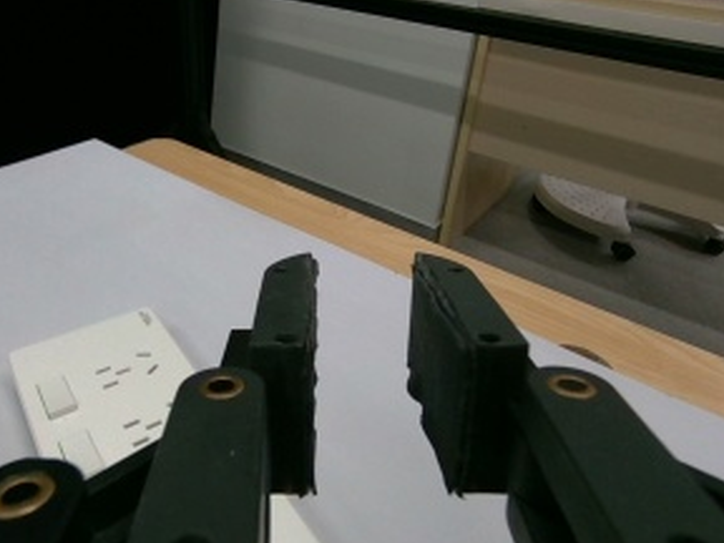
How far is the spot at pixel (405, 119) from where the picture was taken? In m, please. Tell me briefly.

The camera is separated from the spot at pixel (405, 119) by 1.52 meters.

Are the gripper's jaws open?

Yes, there is a clear gap between the two jaws.

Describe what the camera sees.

A black two-jaw gripper is held open over a table covered with a white sheet. A white panel with sockets and switches lies on the left, partly hidden by the gripper. Beyond the table edge are pale panels, a grey floor and part of a wheeled base.

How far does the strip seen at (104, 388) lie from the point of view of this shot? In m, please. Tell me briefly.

The distance from the camera to the strip seen at (104, 388) is 0.28 meters.

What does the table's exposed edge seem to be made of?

Wood or wood-look laminate

